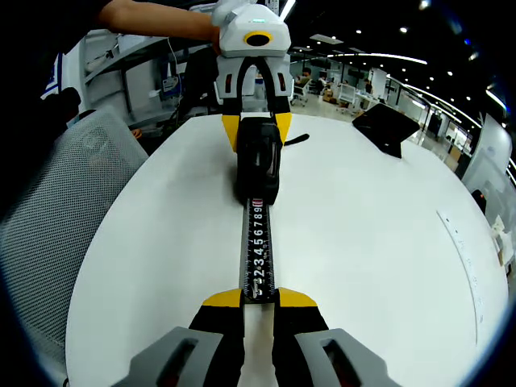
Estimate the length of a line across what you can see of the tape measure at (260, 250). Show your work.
Actual size ≈ 2.1 cm
Endpoints: (247, 250), (272, 250)
Apparent size = 272 - 247 = 25 px
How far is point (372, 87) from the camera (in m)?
3.418
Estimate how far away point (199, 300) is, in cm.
12.2
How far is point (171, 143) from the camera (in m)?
0.339
